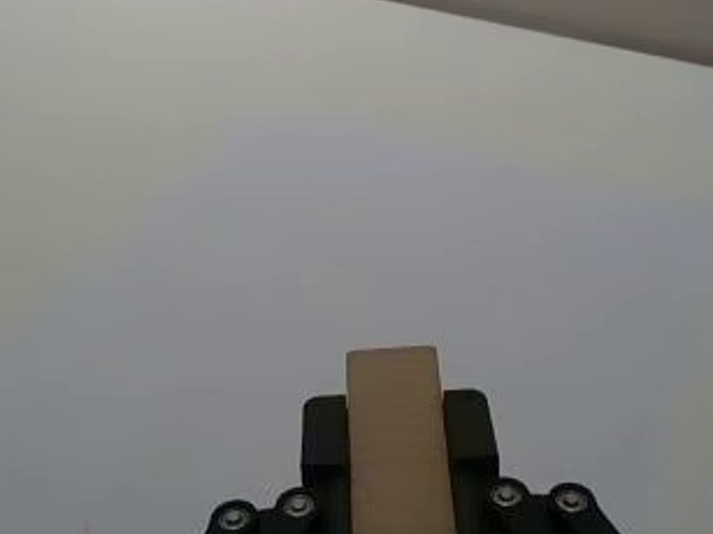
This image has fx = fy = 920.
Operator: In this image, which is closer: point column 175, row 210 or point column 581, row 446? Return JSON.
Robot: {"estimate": "point column 581, row 446"}
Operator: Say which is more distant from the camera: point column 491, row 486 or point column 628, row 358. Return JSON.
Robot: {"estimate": "point column 628, row 358"}
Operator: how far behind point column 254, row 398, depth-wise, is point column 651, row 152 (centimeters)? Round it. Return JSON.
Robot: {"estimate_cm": 8}
